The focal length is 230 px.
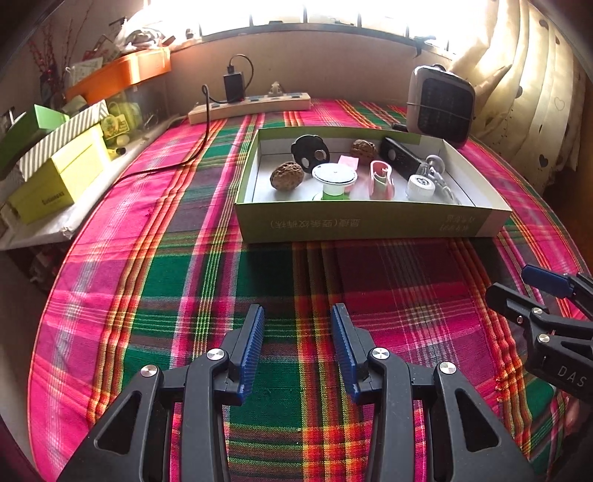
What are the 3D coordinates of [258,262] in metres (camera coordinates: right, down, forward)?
(-0.026, 0.007, 0.157)

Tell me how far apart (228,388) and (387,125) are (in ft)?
1.445

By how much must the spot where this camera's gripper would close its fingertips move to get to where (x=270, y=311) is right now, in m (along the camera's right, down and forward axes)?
(-0.015, 0.001, 0.003)

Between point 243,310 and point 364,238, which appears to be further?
point 364,238

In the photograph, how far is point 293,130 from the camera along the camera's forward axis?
23.3 cm

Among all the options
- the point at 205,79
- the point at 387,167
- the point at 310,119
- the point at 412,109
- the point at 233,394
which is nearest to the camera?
the point at 233,394

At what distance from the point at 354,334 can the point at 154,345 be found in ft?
0.393

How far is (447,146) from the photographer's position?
0.226m

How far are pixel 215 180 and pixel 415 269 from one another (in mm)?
210

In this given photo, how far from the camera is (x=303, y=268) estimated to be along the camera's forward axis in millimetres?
153

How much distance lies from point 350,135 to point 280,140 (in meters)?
0.082

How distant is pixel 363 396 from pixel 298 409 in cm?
4.9

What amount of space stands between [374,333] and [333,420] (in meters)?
0.055

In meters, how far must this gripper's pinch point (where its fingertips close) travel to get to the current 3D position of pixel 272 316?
0.014

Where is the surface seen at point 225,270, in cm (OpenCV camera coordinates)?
(-4.9, 1.3, 15.3)

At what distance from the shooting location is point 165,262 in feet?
0.518

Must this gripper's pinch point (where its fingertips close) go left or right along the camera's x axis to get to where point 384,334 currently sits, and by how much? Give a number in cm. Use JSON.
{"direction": "right", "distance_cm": 5.2}

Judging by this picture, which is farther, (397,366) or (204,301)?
(204,301)

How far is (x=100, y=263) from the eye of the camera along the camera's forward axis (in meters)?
0.158

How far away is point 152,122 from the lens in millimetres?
424

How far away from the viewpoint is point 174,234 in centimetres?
17.7

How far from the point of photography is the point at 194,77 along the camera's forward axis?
1.437ft

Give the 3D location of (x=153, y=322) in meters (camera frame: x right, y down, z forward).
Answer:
(-0.095, 0.047, 0.126)

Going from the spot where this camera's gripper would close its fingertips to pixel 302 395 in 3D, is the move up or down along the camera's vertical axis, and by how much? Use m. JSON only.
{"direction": "down", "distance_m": 0.038}

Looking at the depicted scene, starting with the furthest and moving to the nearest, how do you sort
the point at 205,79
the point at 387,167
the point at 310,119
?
the point at 205,79 > the point at 310,119 > the point at 387,167

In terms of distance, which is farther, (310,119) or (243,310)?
(310,119)

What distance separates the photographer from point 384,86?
470 millimetres
